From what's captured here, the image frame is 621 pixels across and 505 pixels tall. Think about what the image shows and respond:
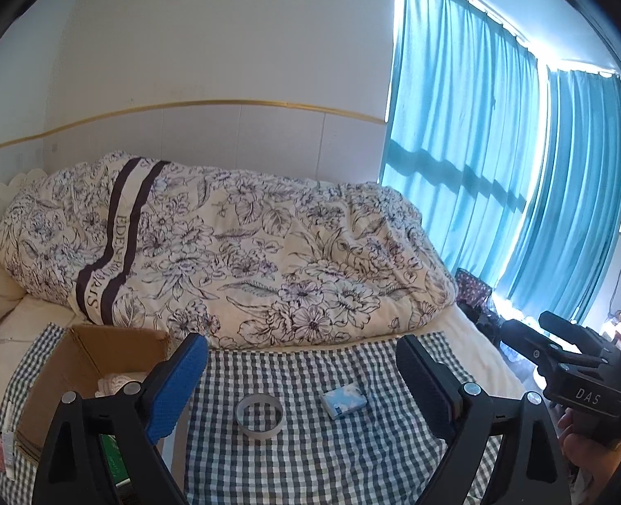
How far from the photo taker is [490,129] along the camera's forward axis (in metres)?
1.265

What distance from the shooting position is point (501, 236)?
1654 millimetres

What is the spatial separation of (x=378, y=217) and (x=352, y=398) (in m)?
0.508

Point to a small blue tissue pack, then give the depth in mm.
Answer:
(344, 401), 389 mm

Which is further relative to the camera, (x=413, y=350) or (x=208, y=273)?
(x=208, y=273)

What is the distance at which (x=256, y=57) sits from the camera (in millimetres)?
915

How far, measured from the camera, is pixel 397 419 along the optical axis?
36.8 centimetres

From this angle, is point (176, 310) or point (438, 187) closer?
point (176, 310)

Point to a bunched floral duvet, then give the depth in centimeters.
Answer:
[229,252], 64.5 centimeters

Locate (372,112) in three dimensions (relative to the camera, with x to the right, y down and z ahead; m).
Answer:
(0.316, -0.710, 1.117)

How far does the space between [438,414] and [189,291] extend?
55.9 cm

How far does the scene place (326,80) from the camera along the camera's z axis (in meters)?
1.015

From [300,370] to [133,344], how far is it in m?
0.318

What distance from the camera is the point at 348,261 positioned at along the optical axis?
65.5 centimetres

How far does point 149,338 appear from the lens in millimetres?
314

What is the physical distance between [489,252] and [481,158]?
0.801 metres

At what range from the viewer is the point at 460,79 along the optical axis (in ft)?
3.590

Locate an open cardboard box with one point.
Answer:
[85, 367]

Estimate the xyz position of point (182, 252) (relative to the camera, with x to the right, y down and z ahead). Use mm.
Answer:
(-350, -4, 634)

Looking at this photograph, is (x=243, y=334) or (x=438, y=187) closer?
(x=243, y=334)
